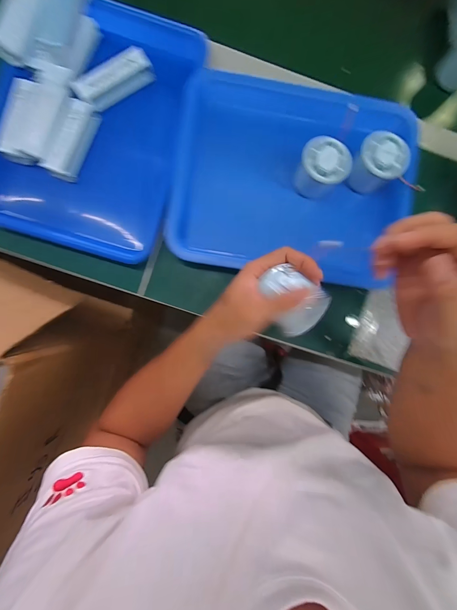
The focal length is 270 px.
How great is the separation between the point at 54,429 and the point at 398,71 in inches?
40.58

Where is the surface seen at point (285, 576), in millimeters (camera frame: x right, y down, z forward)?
(37, 175, 172)

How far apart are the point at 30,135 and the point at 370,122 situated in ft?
1.482

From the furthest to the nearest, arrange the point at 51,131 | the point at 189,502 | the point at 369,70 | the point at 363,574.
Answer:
the point at 369,70, the point at 51,131, the point at 189,502, the point at 363,574

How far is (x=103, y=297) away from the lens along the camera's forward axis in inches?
25.09

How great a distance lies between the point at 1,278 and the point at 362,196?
0.539 m

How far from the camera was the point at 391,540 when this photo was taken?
0.672 feet

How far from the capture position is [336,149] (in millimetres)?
340

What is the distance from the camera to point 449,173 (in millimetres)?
444

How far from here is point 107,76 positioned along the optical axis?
0.361 m

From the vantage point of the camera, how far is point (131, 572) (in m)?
0.173

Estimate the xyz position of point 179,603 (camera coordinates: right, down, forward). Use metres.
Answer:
(-0.029, 0.179, 0.160)

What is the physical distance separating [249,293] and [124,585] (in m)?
0.228

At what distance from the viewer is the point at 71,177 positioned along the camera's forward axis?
36.7 centimetres

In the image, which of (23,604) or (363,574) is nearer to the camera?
(23,604)

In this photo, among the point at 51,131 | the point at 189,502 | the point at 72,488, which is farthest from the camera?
the point at 51,131

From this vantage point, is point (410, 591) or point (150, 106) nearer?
point (410, 591)

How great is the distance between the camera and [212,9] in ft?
2.279

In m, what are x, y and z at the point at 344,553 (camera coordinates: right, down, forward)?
(0.083, 0.178, 0.191)

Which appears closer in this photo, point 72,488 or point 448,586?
point 448,586

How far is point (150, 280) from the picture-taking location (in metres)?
0.389

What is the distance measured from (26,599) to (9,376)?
7.14 inches

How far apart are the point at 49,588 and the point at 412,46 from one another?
3.084 ft
